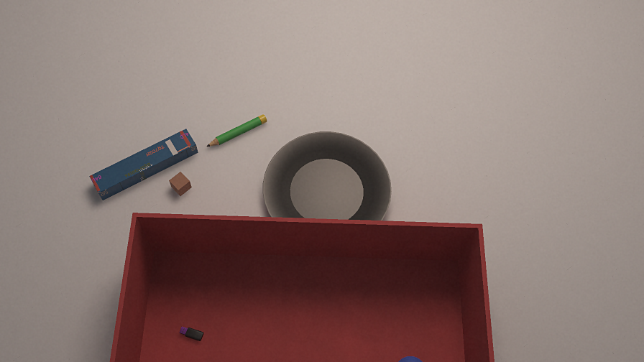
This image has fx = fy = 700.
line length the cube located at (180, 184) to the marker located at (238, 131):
0.17 meters
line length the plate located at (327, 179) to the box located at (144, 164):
0.37 meters
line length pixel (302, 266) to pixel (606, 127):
0.73 meters
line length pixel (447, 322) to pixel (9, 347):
0.79 meters
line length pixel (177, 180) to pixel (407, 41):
0.61 meters
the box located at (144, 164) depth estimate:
1.38 meters
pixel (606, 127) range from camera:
1.50 meters
